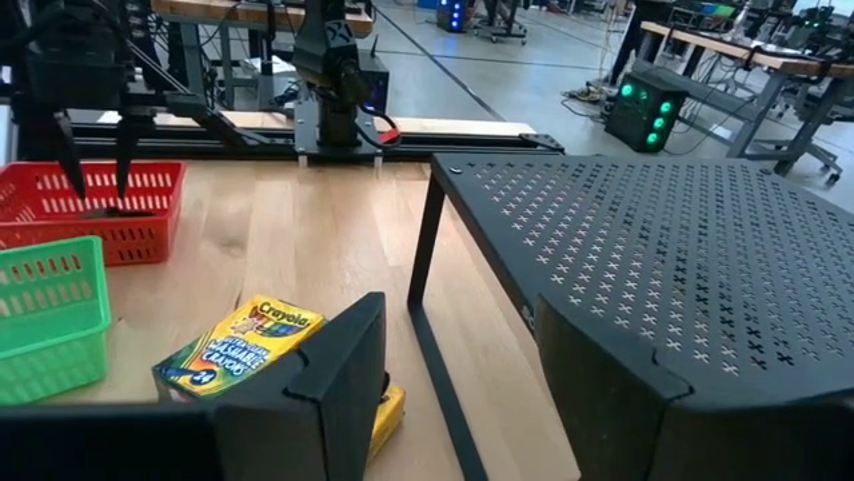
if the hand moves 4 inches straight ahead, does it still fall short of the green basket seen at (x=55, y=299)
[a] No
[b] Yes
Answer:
[b]
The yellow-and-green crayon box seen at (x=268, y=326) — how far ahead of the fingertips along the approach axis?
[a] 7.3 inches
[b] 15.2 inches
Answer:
[a]
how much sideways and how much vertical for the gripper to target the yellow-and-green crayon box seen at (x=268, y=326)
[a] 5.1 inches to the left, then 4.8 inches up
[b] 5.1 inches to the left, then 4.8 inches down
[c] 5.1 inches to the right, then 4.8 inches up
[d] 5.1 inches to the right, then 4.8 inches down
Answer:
[b]
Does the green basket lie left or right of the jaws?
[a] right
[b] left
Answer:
[b]
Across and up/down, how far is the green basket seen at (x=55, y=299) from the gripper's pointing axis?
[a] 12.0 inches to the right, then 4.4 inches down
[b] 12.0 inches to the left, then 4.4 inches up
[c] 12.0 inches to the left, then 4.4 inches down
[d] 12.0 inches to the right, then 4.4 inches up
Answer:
[c]
